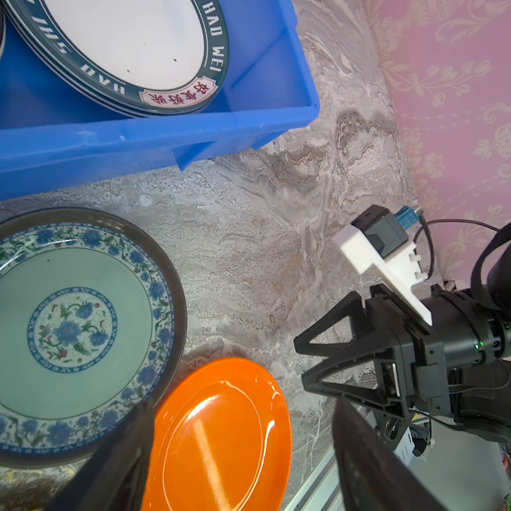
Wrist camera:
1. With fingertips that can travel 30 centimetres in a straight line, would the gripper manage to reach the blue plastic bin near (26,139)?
Yep.
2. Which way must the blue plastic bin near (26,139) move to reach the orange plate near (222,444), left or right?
Right.
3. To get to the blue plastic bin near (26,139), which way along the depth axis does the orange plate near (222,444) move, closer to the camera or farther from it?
Closer.
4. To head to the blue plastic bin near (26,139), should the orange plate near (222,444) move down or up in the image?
Up.
